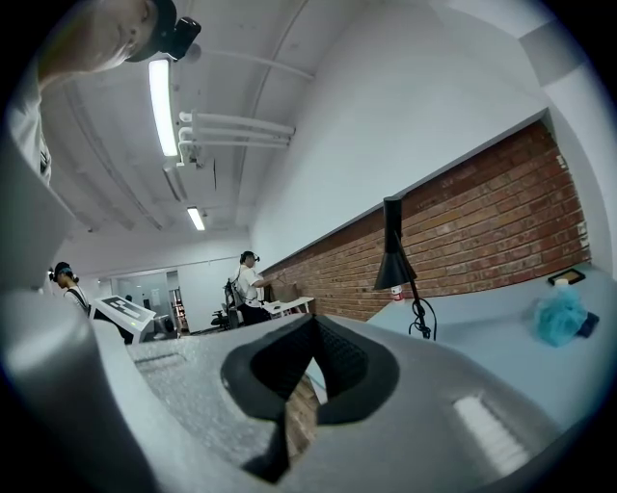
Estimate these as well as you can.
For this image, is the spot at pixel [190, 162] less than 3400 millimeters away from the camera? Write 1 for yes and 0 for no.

1

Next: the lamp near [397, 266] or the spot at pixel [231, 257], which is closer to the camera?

lamp near [397, 266]

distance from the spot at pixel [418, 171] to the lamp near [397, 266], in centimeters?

58.6

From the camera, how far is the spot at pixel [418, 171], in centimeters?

59.7

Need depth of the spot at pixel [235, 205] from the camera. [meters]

3.286

